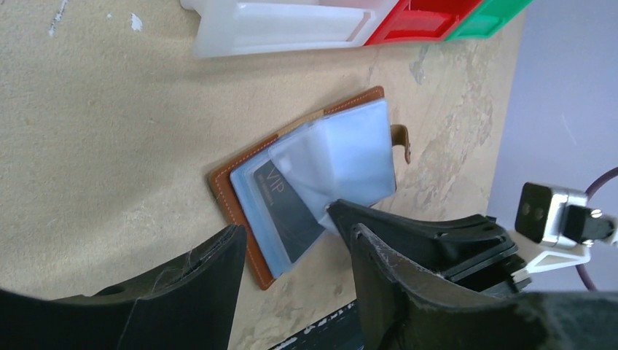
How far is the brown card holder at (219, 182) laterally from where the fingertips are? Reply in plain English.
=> The left/right gap between the gripper fingers and the brown card holder at (219, 182) measures 5.0 cm left.
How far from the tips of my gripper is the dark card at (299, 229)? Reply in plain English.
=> The gap from the gripper tips to the dark card at (299, 229) is around 9.2 cm.
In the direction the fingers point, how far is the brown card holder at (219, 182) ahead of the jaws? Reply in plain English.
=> The axial distance from the jaws to the brown card holder at (219, 182) is 4.6 cm.
